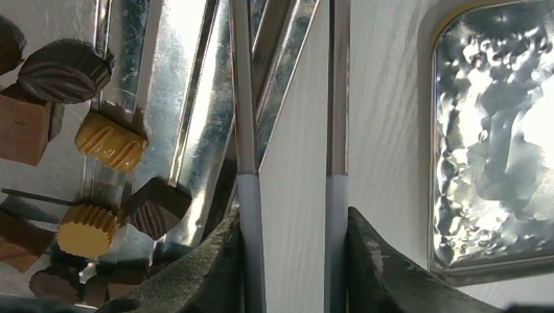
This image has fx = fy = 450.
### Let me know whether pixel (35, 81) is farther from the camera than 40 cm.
no

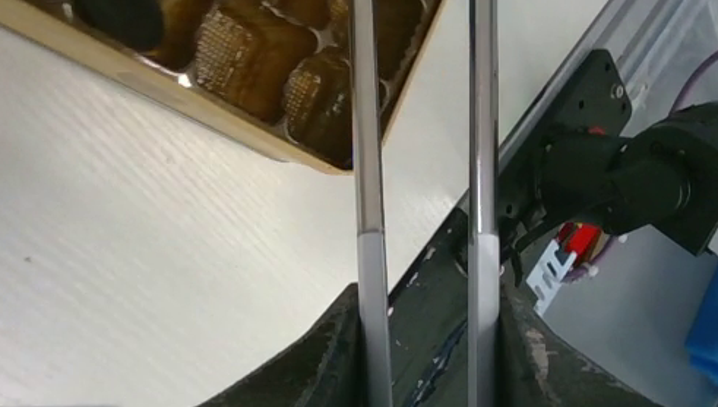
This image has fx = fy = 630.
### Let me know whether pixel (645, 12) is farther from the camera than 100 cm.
no

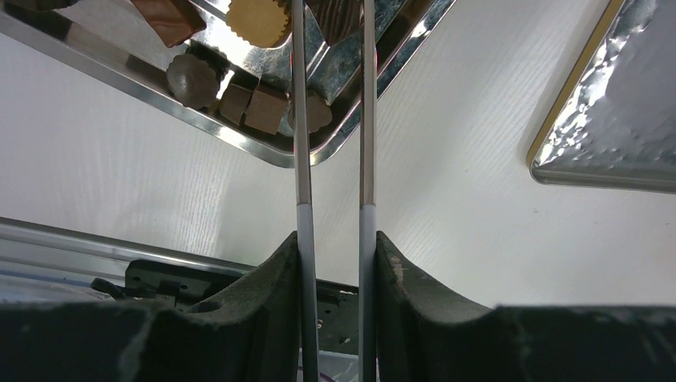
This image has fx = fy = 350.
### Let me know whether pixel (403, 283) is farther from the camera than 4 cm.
yes

